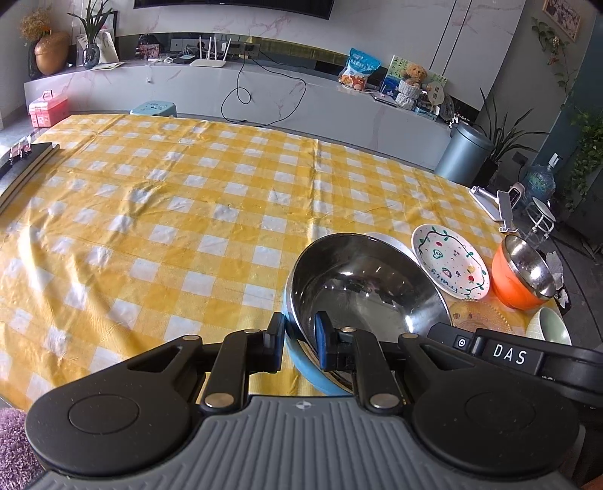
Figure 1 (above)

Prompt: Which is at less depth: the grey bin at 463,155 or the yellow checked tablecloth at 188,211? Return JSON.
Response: {"result": "yellow checked tablecloth"}

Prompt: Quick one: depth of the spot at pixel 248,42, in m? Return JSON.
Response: {"result_m": 1.33}

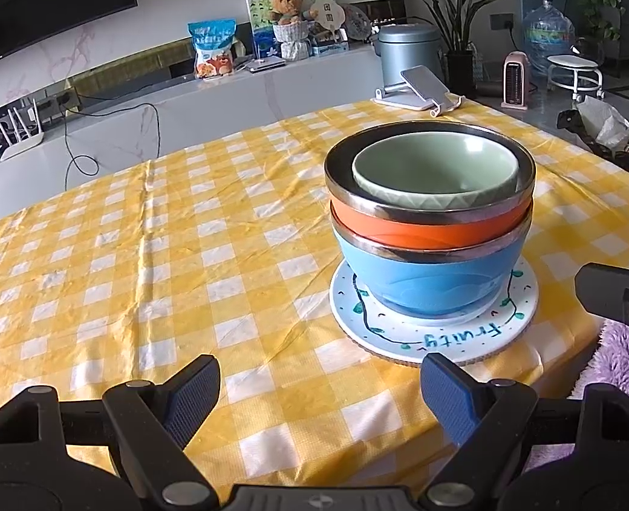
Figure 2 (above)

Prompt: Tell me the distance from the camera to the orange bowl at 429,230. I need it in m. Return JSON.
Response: {"result_m": 0.22}

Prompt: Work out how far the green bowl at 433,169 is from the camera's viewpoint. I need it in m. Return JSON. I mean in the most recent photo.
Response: {"result_m": 0.29}

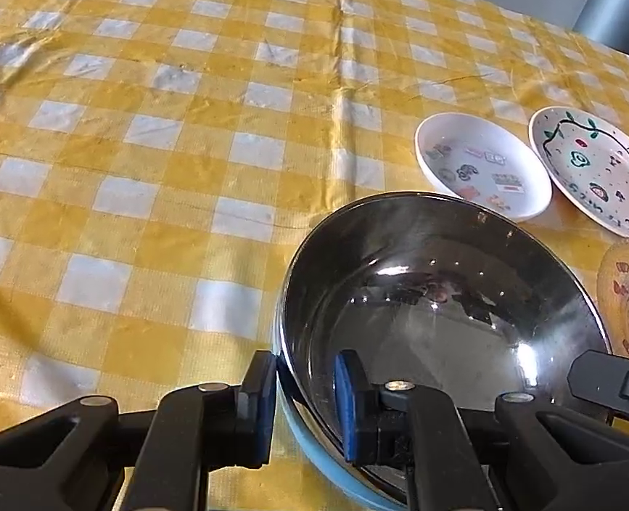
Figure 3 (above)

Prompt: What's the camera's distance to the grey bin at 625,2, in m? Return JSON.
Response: {"result_m": 1.26}

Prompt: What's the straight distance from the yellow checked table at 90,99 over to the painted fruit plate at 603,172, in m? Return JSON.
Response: {"result_m": 0.38}

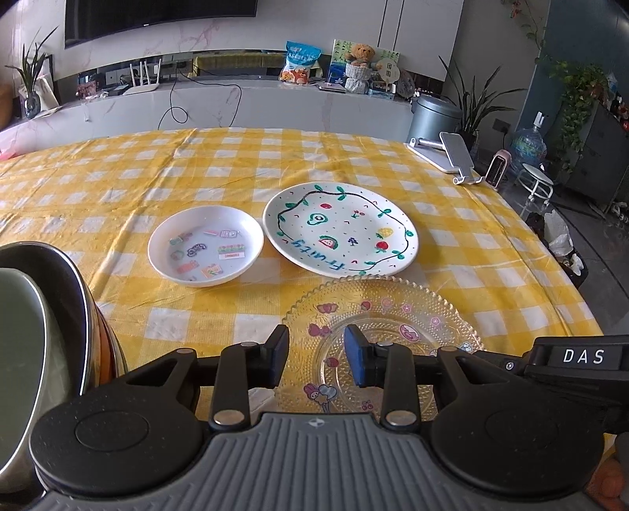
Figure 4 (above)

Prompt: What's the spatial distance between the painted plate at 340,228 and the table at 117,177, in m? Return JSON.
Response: {"result_m": 0.30}

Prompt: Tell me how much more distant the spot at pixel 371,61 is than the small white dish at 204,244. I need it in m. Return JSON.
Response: {"result_m": 1.11}

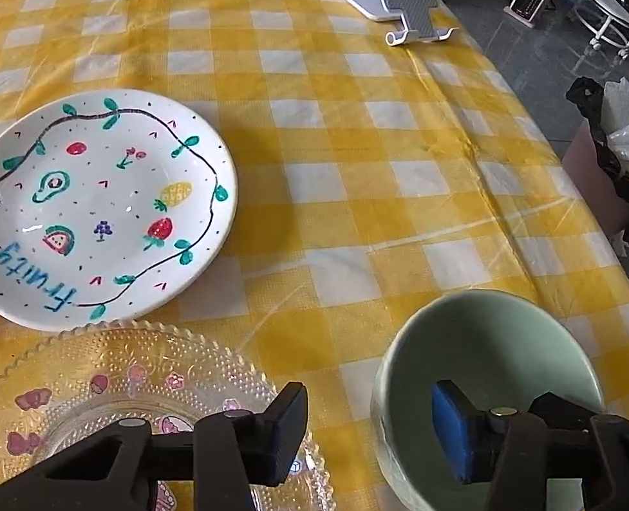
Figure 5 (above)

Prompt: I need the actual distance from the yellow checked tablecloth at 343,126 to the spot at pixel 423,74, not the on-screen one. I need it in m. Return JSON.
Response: {"result_m": 0.10}

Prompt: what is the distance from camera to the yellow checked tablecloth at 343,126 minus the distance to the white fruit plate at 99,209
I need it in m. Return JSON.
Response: {"result_m": 0.07}

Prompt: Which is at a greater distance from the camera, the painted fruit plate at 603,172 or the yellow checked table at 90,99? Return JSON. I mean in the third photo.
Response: {"result": "painted fruit plate"}

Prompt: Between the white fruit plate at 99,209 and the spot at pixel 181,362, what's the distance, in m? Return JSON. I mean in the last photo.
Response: {"result_m": 0.09}

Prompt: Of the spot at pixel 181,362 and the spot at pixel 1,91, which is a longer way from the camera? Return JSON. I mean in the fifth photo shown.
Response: {"result": "spot at pixel 1,91"}

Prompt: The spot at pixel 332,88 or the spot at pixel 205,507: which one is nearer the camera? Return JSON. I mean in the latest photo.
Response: {"result": "spot at pixel 205,507"}

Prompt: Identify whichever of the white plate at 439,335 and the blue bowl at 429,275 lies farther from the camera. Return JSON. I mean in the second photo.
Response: {"result": "white plate"}

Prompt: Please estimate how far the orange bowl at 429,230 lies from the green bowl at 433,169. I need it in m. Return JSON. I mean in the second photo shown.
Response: {"result_m": 0.08}

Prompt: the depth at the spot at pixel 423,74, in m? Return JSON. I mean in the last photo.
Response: {"result_m": 0.34}

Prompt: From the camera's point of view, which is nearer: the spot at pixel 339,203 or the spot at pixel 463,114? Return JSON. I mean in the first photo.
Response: {"result": "spot at pixel 339,203"}

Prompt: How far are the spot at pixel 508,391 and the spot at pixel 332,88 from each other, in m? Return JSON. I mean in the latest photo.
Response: {"result_m": 0.22}

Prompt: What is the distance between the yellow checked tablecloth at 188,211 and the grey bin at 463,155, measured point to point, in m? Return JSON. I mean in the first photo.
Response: {"result_m": 1.54}

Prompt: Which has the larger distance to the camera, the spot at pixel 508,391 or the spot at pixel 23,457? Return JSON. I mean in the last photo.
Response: {"result": "spot at pixel 508,391"}

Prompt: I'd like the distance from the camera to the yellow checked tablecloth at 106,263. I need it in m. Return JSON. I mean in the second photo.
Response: {"result_m": 0.44}

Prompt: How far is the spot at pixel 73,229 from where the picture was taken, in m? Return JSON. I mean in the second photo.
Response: {"result_m": 0.53}

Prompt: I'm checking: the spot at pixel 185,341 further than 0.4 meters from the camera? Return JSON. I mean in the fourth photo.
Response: {"result": false}

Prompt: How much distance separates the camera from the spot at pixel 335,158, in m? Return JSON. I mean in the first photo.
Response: {"result_m": 0.51}

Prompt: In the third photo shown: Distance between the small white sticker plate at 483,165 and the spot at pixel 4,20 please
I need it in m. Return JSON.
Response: {"result_m": 0.38}

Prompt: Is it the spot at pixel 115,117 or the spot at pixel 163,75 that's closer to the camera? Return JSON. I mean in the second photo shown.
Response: {"result": "spot at pixel 115,117"}

